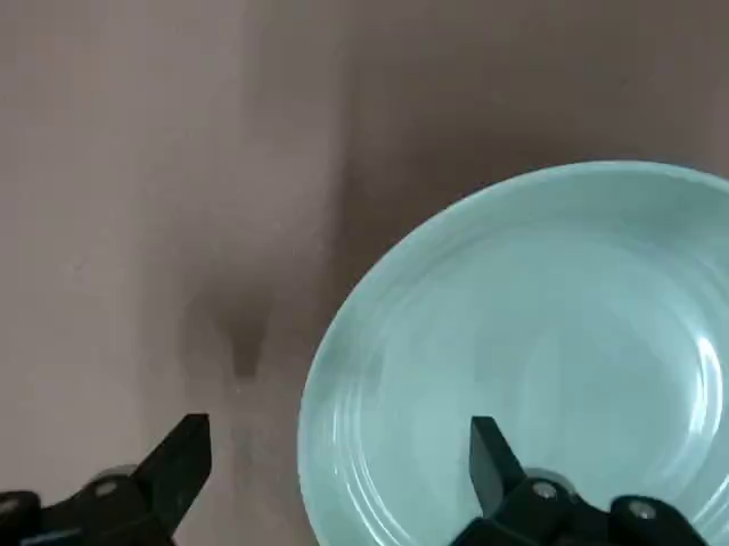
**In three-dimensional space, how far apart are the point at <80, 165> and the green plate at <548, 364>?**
187 millimetres.

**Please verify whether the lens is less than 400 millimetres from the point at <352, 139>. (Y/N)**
Y.

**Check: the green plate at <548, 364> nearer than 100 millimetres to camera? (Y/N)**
N.

